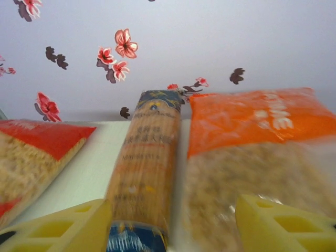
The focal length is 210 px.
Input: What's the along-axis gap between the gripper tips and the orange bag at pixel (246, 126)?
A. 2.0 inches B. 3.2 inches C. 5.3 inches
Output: C
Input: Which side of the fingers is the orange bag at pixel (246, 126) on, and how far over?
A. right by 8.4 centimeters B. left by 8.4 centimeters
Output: A
